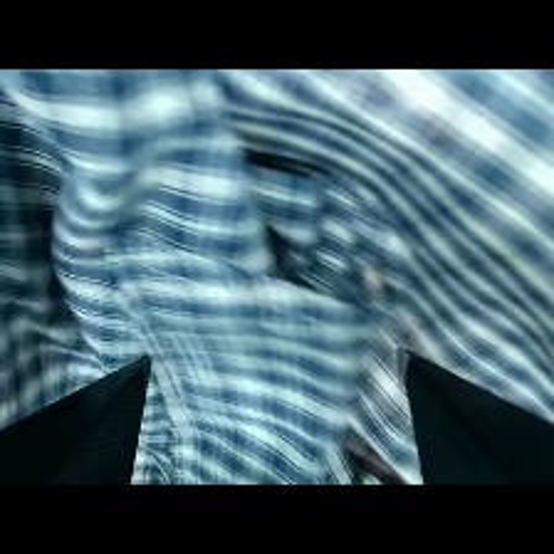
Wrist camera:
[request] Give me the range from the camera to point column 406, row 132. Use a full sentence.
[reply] The camera is separated from point column 406, row 132 by 16.9 cm.
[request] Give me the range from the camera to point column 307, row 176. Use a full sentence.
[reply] The camera is separated from point column 307, row 176 by 18.1 cm.
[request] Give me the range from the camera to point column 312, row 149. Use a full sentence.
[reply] The camera is separated from point column 312, row 149 by 17.8 cm.
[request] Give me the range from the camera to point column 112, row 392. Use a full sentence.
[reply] The camera is separated from point column 112, row 392 by 12.3 cm.
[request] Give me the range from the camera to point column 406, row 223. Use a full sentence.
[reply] The camera is separated from point column 406, row 223 by 18.0 cm.
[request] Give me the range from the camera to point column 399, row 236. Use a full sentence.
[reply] The camera is separated from point column 399, row 236 by 18.2 cm.
